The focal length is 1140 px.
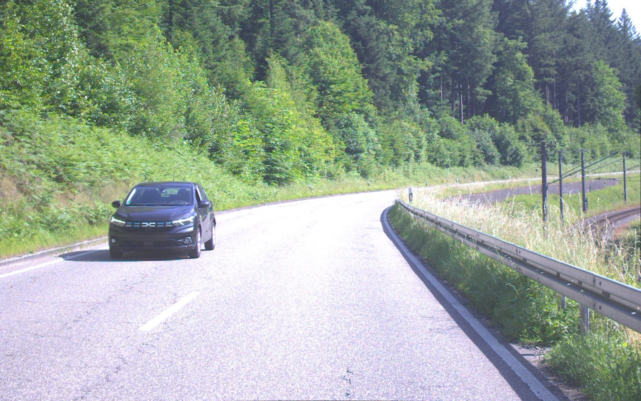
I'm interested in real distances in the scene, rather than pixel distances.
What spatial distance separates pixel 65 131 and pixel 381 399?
25884mm

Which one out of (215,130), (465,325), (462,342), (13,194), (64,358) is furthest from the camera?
(215,130)

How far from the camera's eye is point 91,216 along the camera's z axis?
2980 centimetres

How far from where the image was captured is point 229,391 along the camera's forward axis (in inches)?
334

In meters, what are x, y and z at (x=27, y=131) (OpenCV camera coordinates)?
(-7.69, -1.71, 30.26)

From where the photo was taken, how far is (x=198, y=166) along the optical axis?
54.2 metres

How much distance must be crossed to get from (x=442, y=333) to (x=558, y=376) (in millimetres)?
2626

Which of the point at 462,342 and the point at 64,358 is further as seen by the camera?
the point at 462,342

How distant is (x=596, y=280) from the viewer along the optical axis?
1139 centimetres

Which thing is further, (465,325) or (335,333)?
(465,325)

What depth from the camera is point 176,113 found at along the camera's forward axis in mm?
54757

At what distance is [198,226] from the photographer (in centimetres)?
2279

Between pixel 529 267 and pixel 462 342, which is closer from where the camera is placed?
pixel 462 342

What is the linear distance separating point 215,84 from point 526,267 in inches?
2425

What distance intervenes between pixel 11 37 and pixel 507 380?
25.7 meters

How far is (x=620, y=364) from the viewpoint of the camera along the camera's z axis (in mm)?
8045

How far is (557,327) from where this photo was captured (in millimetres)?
10667

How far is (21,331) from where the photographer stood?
11742mm

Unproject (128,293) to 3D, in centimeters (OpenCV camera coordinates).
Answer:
(-260, 132, 1568)

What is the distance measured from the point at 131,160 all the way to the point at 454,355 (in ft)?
93.9

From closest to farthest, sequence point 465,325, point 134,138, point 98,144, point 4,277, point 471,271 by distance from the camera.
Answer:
1. point 465,325
2. point 471,271
3. point 4,277
4. point 98,144
5. point 134,138

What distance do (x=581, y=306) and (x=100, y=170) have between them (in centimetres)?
2403

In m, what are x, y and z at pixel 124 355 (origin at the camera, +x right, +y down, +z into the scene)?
(-1.72, 1.40, 10.13)
